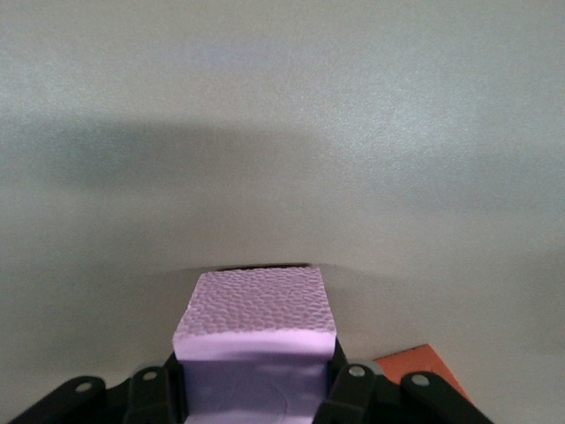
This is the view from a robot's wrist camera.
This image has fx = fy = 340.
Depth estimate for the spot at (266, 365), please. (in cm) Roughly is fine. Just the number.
12
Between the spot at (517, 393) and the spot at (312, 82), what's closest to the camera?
spot at (312, 82)
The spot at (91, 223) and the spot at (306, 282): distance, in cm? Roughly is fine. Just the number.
11
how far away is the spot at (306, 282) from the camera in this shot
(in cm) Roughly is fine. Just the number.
16
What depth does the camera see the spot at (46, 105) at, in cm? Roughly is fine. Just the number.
16
